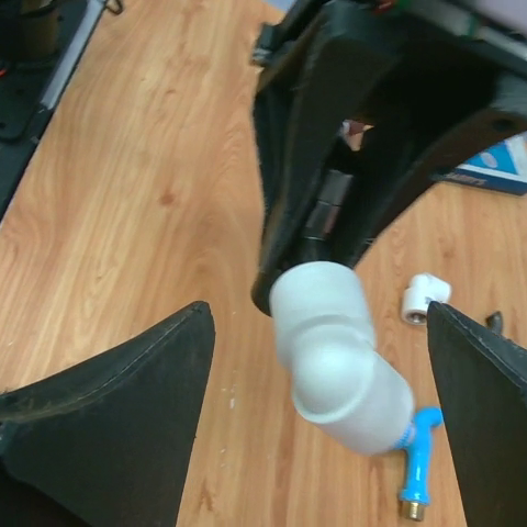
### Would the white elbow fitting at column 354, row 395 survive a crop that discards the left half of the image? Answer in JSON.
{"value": "yes"}

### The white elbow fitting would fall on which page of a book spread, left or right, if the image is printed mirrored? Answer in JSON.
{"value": "left"}

